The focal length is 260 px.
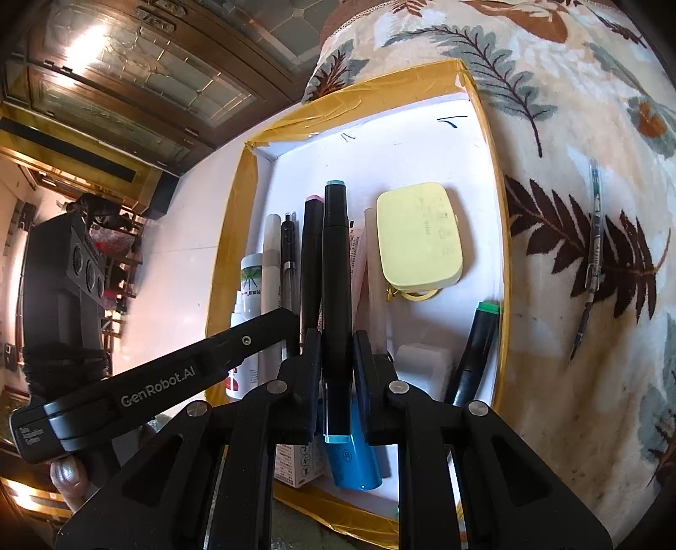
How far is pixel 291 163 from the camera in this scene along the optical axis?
0.812 feet

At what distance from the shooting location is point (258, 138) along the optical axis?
0.234 m

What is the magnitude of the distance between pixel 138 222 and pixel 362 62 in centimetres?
348.2

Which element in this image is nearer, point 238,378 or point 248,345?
point 248,345

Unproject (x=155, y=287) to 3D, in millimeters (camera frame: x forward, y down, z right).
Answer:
(1812, 91, -1506)

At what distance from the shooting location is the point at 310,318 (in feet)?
0.584

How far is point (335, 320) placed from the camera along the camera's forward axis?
0.121 m

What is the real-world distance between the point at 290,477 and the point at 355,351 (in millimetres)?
121

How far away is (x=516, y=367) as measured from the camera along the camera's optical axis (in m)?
0.113

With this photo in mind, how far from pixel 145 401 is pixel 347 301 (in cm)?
9.8

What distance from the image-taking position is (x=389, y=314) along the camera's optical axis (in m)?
0.160

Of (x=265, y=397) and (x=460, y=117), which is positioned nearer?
(x=265, y=397)

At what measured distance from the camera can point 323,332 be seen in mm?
122

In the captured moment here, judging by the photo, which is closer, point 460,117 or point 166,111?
point 460,117

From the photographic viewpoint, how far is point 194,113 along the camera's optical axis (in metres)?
1.237

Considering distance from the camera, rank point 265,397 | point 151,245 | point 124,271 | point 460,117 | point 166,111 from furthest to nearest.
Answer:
1. point 124,271
2. point 151,245
3. point 166,111
4. point 460,117
5. point 265,397

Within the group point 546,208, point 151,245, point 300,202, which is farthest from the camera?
point 151,245

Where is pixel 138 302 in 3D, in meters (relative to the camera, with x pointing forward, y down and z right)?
(2.178, 0.276, -2.087)

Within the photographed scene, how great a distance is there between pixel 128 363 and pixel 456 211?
11.159 feet

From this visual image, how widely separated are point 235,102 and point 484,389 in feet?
5.252

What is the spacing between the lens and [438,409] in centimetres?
6.9

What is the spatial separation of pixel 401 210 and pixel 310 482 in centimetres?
20.5

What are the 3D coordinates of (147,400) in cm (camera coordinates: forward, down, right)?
(6.3, 4.1, -6.2)
